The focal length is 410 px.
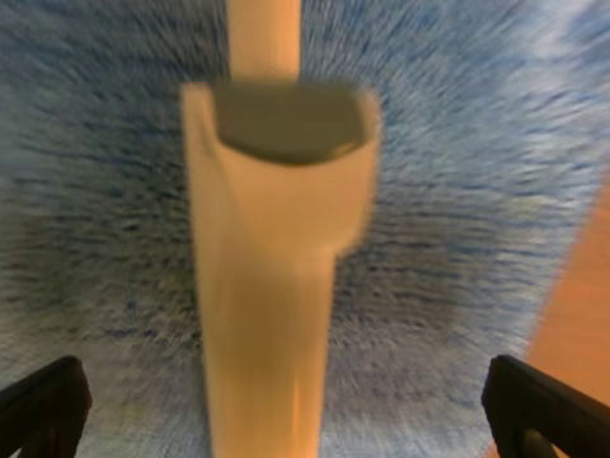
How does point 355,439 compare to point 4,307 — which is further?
point 355,439

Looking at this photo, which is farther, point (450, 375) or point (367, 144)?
point (450, 375)

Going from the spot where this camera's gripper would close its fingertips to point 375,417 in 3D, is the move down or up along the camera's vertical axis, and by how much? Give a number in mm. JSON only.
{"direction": "down", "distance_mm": 19}

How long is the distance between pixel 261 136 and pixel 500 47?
0.175ft

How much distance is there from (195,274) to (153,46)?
2.07 inches

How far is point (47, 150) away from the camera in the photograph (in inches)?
3.46

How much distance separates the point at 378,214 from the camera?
10.0cm

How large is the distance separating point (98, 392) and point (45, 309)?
0.028 metres

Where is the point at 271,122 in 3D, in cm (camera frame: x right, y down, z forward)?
(-0.7, -2.2, 8.7)

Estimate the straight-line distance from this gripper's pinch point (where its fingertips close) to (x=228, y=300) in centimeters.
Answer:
2.3

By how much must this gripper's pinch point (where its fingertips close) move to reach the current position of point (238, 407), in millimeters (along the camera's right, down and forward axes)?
(-12, 13, 15)

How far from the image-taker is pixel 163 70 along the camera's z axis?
85 mm

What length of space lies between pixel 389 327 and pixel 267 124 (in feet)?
0.205

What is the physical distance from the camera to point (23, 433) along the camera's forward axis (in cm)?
7.5

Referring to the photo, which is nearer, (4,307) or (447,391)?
(4,307)

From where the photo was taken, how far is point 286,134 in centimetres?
8.8

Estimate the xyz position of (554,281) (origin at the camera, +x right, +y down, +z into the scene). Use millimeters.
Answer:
(65, 14, 112)

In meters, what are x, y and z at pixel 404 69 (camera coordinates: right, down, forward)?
(0.021, -0.034, 0.089)

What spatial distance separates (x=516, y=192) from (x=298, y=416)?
0.081 meters

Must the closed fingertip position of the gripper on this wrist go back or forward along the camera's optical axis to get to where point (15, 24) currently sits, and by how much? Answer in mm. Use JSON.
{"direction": "back", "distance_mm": 17}

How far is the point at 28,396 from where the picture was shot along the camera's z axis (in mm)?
76

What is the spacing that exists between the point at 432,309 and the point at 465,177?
36 millimetres

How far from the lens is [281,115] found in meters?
0.087

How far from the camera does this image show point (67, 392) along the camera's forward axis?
89 mm

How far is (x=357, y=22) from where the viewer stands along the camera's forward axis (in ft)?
0.280
